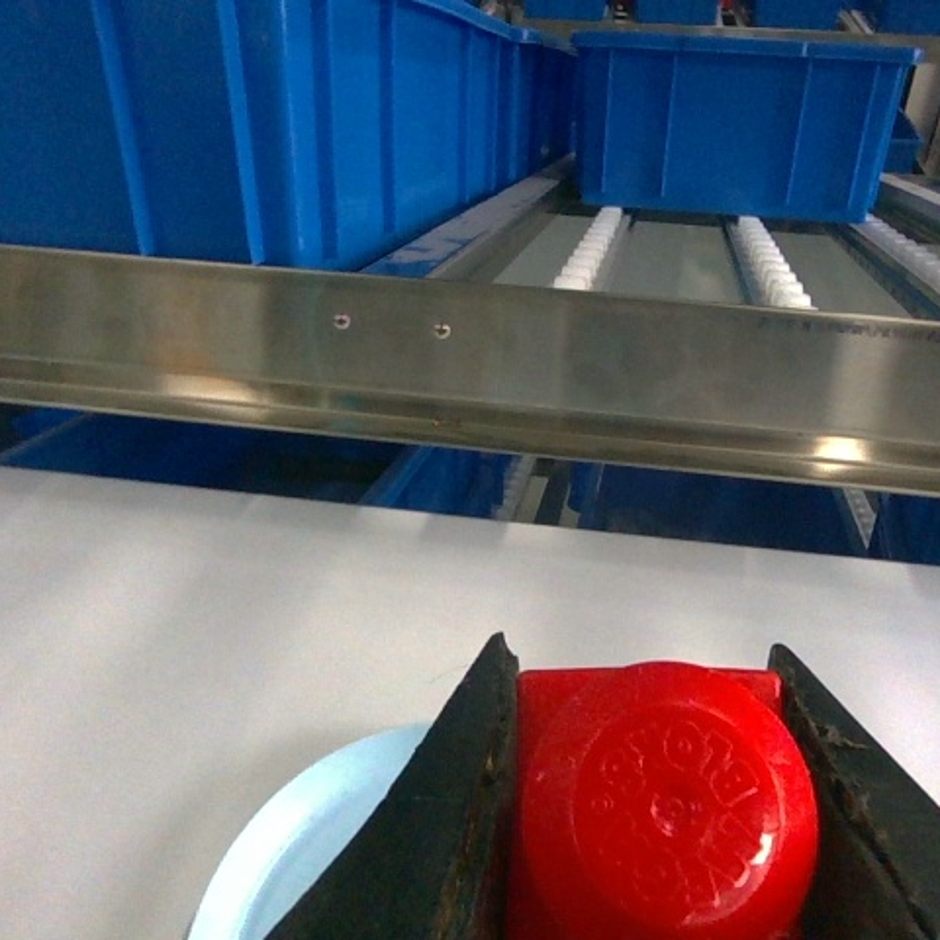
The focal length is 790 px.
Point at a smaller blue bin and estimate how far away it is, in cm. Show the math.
Pixel: (666, 141)
Edges: (578, 118), (889, 135)
Apparent size = sqrt((889 - 578)**2 + (135 - 118)**2) = 311 px
True size ~ 33.1 cm
Depth = focal length * true size / apparent size = 790 * 33.1 / 311 = 84.1 cm
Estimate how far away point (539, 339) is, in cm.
42.9
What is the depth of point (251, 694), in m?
0.422
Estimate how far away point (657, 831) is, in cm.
6.8
